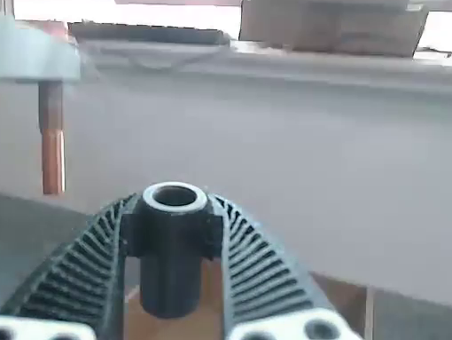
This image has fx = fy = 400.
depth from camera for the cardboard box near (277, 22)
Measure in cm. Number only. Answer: 34.5
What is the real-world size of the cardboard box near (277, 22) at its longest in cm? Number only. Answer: 14.9
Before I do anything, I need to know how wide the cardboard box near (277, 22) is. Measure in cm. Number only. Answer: 3.8
